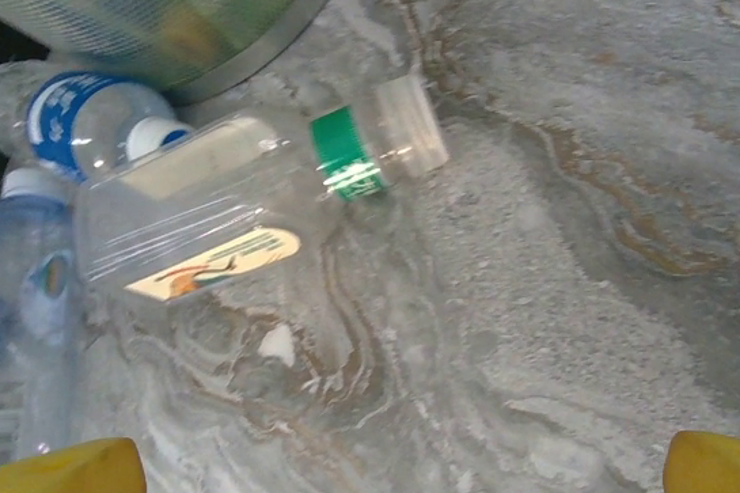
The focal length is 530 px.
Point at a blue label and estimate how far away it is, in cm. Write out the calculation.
Pixel: (54, 107)
Edge pixels: (46, 164), (91, 73)
Apparent size = √((91 - 46)² + (164 - 73)²) = 102 px
Physical size ≈ 5.4 cm
Depth = focal length · physical size / apparent size = 530 · 5.4 / 102 = 28.1 cm
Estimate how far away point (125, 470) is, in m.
0.089
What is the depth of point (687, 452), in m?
0.087
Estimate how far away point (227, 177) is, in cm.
22.0
